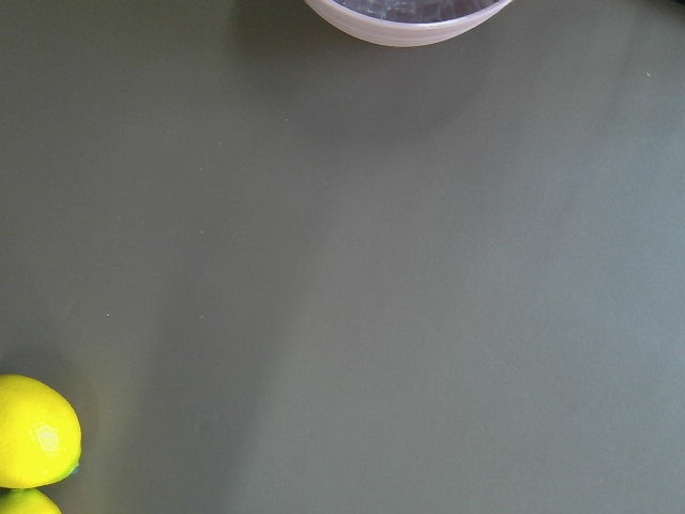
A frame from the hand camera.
[request] How far from the camera would you say the surface at (309, 369) is?
A. 376 millimeters
B. 819 millimeters
[reply] A
[request] the depth at the surface at (598, 273)?
A. 192 millimeters
B. 381 millimeters
C. 758 millimeters
[reply] B
[request] depth from camera for the surface at (44, 225)
A. 1486 millimeters
B. 2952 millimeters
C. 376 millimeters
D. 748 millimeters
[reply] C
[request] Please report the distance between the lens and the surface at (102, 242).
A. 163 millimeters
B. 377 millimeters
C. 248 millimeters
[reply] B
[request] Estimate how far the surface at (102, 242) lies from the surface at (2, 237) in the physical scene.
A. 122 millimeters
B. 47 millimeters
C. 197 millimeters
D. 76 millimeters
[reply] D
